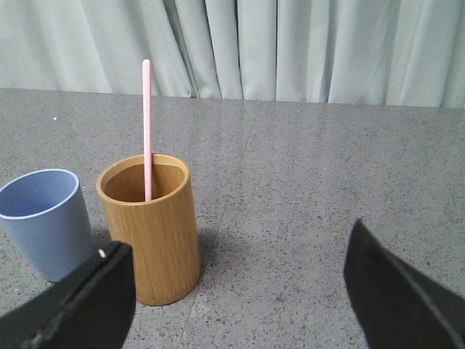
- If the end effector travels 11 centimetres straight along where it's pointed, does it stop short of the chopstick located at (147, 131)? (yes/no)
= yes
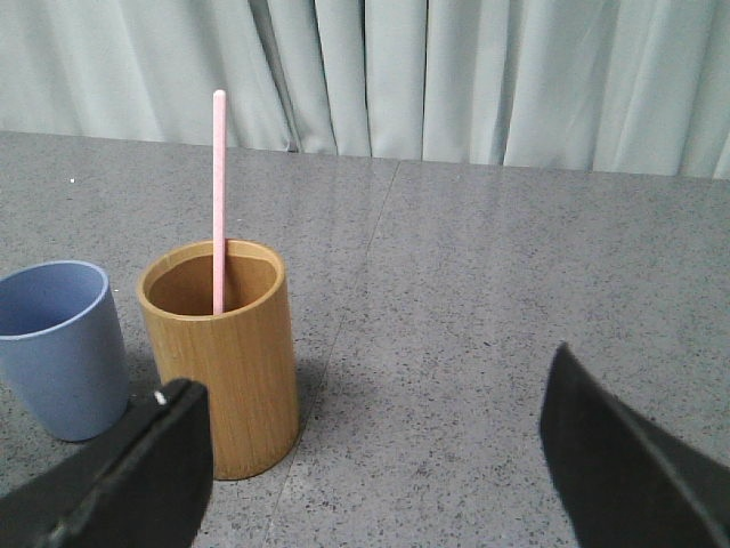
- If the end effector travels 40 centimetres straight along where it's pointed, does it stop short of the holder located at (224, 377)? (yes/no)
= no
